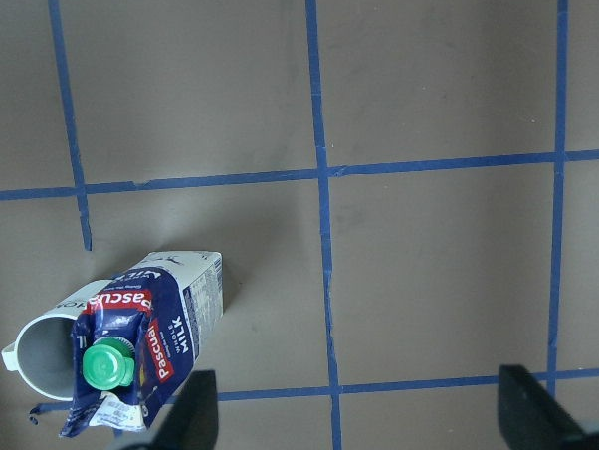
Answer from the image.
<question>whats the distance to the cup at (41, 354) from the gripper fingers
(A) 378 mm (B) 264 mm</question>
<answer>(A) 378 mm</answer>
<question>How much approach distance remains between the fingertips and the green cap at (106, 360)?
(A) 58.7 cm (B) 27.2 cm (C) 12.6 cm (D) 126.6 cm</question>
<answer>(C) 12.6 cm</answer>
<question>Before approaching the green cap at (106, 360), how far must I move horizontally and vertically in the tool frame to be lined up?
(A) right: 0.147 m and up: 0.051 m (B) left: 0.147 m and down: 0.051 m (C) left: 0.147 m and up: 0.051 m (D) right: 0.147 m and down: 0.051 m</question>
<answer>(B) left: 0.147 m and down: 0.051 m</answer>
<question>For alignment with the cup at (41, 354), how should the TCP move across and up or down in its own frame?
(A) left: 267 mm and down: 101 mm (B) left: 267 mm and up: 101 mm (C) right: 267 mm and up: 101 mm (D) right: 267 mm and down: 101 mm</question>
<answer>(A) left: 267 mm and down: 101 mm</answer>
